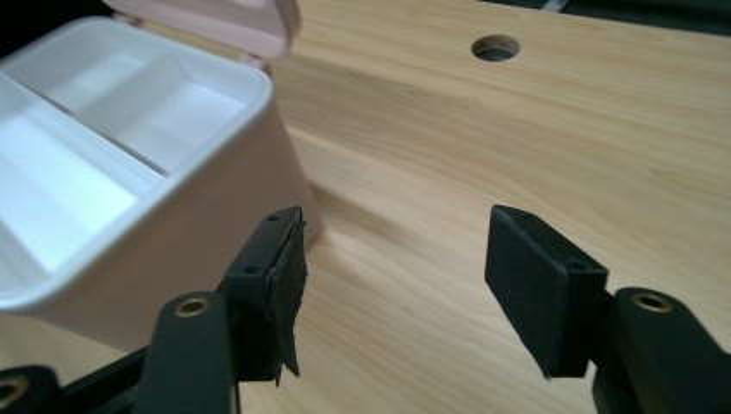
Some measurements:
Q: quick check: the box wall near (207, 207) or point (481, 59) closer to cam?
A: The box wall near (207, 207).
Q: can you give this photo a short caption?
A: open gripper beside a pink storage box
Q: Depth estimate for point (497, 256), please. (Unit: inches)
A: Approx. 4 inches.
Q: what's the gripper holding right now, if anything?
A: nothing, it's open and empty
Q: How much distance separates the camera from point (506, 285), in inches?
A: Approx. 4 inches.
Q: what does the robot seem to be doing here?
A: the gripper is open next to an open box, maybe about to handle it or its lid, but the exact task isn't clear.
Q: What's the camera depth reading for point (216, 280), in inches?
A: Approx. 9 inches.
